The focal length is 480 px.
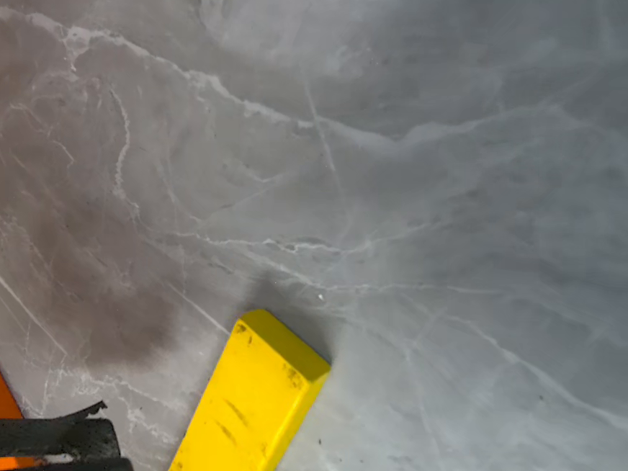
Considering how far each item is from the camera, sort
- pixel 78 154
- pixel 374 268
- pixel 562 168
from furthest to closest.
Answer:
pixel 78 154, pixel 374 268, pixel 562 168

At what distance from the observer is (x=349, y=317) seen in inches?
5.86

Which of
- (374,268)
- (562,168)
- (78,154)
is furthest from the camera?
(78,154)

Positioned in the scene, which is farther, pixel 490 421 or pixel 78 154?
pixel 78 154

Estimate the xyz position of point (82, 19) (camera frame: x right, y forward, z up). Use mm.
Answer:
(-99, 192, 86)

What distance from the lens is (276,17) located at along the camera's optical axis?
153mm

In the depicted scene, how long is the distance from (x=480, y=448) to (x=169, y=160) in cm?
13.1

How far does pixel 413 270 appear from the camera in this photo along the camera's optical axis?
140 mm

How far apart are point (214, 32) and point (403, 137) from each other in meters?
0.074

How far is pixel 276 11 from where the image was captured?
0.152 m

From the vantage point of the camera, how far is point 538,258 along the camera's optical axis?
126 mm

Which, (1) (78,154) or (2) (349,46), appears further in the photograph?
(1) (78,154)

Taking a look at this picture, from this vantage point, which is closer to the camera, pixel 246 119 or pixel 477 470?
pixel 477 470

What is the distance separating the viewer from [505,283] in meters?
0.130

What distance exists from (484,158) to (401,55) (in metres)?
0.034

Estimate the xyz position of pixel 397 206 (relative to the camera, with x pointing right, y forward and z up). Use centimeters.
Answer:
(2.1, 14.0, 0.7)

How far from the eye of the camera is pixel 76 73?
0.197 metres

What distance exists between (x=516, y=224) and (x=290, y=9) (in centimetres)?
8.6

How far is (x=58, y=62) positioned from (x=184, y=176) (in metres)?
0.090

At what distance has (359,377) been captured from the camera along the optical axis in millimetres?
149

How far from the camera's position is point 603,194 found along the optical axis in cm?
12.0

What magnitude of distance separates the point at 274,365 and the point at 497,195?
0.073 meters

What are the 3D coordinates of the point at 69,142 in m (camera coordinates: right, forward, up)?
(-0.111, 0.202, 0.039)
